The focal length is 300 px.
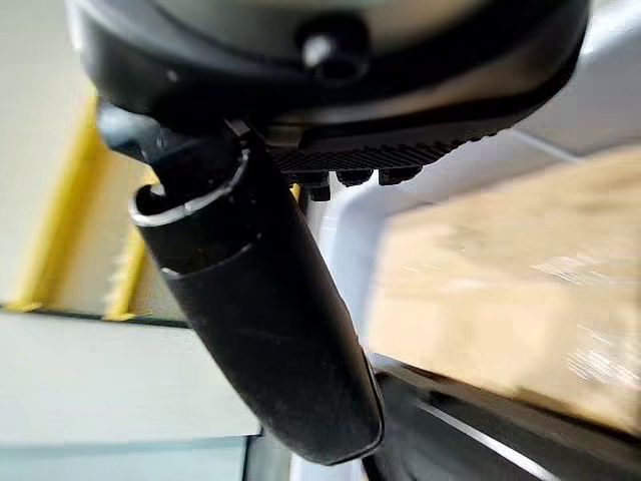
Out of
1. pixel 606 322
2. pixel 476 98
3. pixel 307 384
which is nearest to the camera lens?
pixel 476 98

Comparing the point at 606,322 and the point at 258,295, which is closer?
the point at 258,295

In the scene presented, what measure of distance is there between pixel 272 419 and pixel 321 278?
0.132 ft

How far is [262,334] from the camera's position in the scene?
65 mm

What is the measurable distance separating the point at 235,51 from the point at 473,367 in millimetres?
306

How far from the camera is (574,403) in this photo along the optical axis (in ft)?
0.661

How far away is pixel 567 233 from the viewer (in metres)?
0.236

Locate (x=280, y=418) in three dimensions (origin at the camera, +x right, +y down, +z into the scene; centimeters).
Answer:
(-1.0, 4.2, 7.7)

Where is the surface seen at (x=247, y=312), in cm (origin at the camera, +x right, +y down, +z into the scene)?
(-1.5, 1.2, 6.2)

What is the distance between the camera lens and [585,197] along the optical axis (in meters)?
0.231

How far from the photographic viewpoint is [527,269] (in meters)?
0.256

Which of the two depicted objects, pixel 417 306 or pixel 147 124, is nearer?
pixel 147 124

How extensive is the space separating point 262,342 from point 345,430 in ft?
0.123

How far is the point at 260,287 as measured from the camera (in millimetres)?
60

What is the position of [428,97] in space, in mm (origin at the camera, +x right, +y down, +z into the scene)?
(18, -26, 49)

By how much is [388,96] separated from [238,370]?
6.3cm

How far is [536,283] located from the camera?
24.7 centimetres

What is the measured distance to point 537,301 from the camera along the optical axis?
242 mm

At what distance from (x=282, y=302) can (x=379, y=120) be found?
0.039 metres

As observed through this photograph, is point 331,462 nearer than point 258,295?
No

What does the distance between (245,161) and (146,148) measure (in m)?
0.017

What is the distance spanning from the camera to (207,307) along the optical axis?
0.061 meters

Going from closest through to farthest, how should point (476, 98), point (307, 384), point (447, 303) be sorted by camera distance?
point (476, 98), point (307, 384), point (447, 303)
